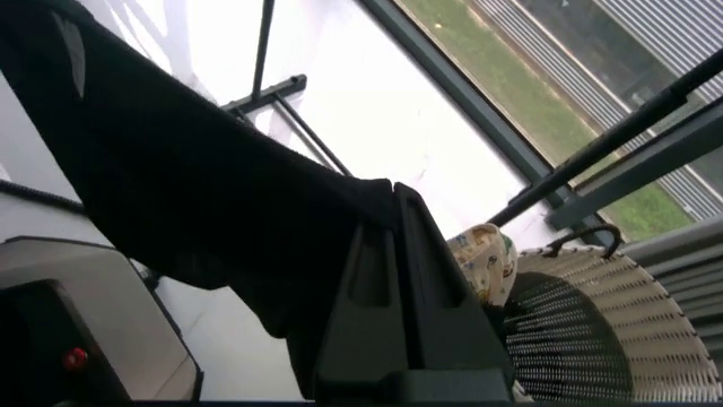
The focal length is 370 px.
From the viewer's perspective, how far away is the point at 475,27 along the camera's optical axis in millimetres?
1317

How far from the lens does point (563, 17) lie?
3.646 feet

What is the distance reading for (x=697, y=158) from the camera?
0.906 metres

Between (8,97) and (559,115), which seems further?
(559,115)

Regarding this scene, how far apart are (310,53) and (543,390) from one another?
1226mm

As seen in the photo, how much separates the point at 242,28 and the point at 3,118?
2.336ft

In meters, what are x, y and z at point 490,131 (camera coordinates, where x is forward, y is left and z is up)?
(1.352, -0.474, 0.265)

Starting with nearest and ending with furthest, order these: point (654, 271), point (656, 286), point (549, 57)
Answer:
point (656, 286), point (654, 271), point (549, 57)

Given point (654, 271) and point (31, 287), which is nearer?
point (31, 287)

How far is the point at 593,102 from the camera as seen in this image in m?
1.154

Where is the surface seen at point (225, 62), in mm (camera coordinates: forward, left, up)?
(1141, 430, 442)

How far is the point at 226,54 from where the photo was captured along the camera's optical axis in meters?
1.155

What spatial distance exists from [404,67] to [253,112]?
2.089 feet

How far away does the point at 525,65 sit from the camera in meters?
1.249

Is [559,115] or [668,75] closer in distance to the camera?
[668,75]

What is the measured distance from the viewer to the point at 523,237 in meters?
1.207

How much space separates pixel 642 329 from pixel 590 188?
58.2 centimetres

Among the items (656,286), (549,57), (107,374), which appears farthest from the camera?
(549,57)

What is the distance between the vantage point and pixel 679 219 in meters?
1.115

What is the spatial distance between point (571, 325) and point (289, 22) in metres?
1.293

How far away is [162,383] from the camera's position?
0.533 meters

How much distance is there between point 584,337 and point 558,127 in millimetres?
739

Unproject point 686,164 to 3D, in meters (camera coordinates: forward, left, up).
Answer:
(0.927, -0.827, 0.099)
